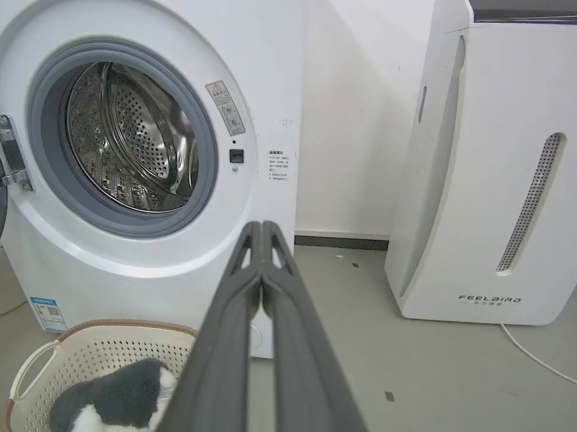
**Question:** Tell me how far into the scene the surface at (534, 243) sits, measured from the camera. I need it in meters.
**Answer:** 0.660 meters.

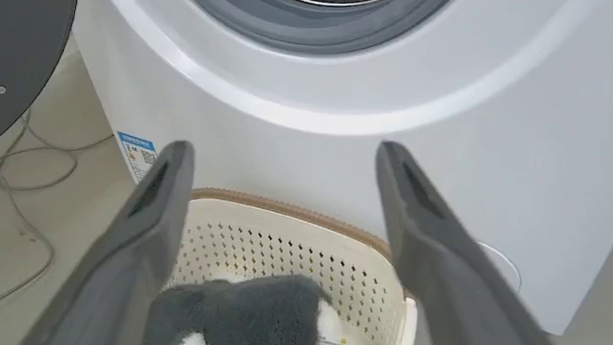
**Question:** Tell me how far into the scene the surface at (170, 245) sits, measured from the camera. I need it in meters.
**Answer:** 0.090 meters.

